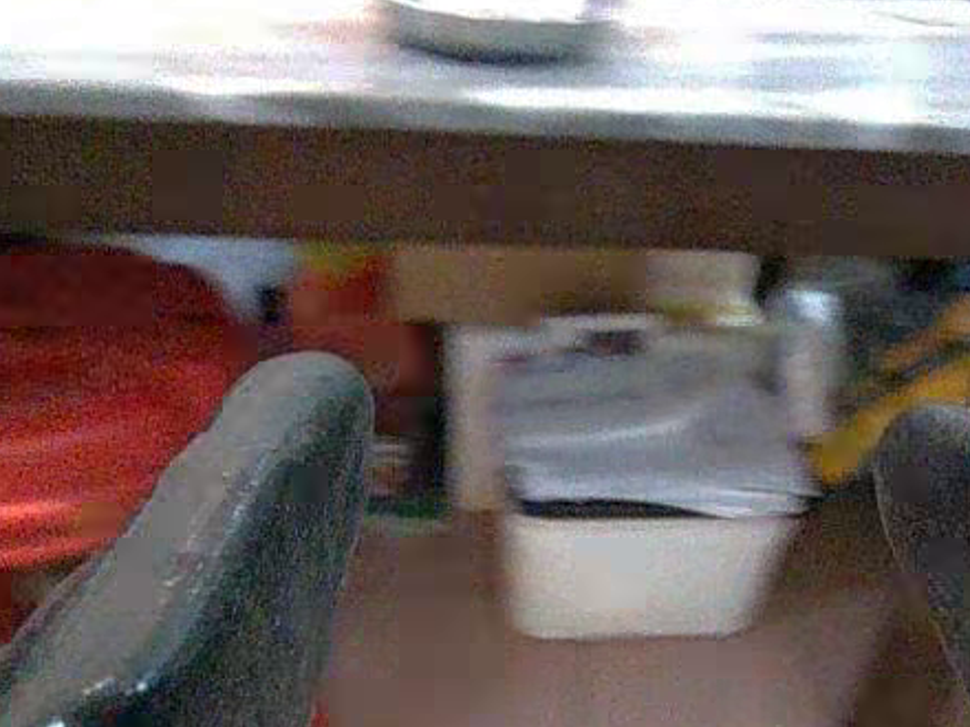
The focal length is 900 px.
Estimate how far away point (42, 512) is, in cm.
62.6
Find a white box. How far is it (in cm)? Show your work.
Position in the image: (691, 576)
Opposite edges: (506, 571), (770, 582)
Span in pixels = sqrt((770 - 506)^2 + (582 - 571)^2) = 264 px
True span: about 30.0 cm
Distance = focal length * true span / span in pixels = 900 * 30.0 / 264 = 102.3 cm
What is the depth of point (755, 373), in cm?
109.3
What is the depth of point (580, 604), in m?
1.02
